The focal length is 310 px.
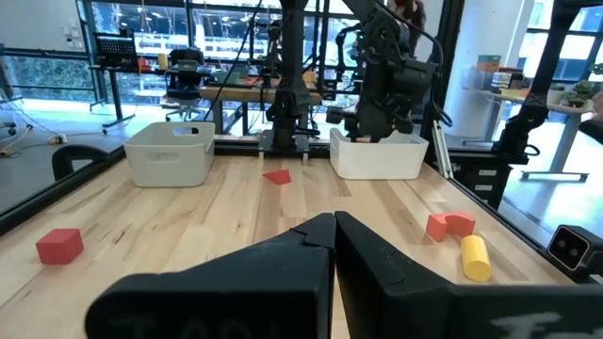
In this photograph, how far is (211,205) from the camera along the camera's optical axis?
1.672ft

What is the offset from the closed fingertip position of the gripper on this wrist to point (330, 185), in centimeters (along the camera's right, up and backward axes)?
(4.1, -0.8, -50.5)

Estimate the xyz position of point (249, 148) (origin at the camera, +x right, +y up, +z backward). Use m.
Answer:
(-0.139, 0.061, -0.764)

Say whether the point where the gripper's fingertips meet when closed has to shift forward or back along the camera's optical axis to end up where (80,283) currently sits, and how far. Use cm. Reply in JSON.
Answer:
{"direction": "forward", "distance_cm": 21.8}

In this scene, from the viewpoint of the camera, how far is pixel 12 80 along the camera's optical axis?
13.620 ft

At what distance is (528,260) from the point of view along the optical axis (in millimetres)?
410

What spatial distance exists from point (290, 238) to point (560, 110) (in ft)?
11.94

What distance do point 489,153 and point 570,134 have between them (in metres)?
3.12

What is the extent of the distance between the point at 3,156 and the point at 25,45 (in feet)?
6.59

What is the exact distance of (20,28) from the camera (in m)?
3.93

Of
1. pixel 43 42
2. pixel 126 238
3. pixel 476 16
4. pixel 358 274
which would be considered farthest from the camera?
pixel 43 42

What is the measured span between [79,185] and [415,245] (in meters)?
0.59

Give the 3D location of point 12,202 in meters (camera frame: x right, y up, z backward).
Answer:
(-2.066, -0.215, -2.138)

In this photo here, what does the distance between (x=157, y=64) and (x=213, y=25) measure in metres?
0.86

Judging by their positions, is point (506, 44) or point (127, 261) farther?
point (506, 44)

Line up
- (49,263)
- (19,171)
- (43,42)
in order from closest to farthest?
(49,263)
(19,171)
(43,42)

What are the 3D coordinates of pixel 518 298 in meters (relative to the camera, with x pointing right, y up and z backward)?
(0.024, -0.014, -0.034)

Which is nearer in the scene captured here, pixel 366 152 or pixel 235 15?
pixel 366 152

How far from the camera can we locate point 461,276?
37.5cm

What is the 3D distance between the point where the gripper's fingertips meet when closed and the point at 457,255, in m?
0.38

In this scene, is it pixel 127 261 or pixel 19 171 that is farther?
pixel 19 171

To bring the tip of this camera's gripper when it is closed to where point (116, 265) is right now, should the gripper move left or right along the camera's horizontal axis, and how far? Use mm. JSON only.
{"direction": "left", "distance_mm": 233}

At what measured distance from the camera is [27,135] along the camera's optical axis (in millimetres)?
3443

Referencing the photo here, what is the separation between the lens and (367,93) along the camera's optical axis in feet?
1.95

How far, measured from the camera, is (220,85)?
2083 millimetres

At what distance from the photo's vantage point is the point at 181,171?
0.55 meters

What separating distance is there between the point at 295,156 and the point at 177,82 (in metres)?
3.40
